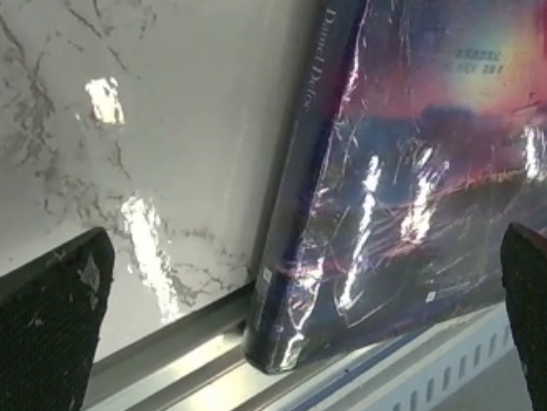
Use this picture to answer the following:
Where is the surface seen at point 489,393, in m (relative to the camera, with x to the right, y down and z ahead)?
(0.121, 0.105, 0.366)

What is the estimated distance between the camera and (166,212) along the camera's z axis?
0.582ft

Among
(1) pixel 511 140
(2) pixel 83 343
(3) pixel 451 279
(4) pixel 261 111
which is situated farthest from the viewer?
(3) pixel 451 279

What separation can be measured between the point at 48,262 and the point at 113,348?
0.258 ft

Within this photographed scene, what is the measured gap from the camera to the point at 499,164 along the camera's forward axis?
21.9 cm

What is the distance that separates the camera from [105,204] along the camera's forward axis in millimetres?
166

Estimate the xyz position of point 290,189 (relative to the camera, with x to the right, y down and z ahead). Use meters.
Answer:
(0.005, -0.005, 0.182)

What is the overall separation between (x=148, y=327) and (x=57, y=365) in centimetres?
7.5

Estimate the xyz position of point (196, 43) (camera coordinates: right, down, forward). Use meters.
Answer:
(-0.019, -0.039, 0.156)

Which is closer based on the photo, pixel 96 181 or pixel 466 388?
pixel 96 181

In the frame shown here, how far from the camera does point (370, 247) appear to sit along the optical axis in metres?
0.200

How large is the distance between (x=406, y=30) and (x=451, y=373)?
0.210 meters

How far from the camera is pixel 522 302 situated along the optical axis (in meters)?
0.128

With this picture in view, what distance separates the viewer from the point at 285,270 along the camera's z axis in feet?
0.621

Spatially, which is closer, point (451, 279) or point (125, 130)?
point (125, 130)

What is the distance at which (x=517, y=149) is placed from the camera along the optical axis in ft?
0.725

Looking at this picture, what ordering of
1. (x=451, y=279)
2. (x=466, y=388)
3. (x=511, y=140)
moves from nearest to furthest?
(x=511, y=140) < (x=451, y=279) < (x=466, y=388)

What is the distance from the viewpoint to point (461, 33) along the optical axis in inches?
6.93

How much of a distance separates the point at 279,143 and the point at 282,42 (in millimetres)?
31

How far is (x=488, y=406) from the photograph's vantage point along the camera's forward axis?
374mm

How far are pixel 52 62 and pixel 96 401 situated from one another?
10.6cm

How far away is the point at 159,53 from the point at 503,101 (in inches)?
4.39

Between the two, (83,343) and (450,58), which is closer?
(83,343)
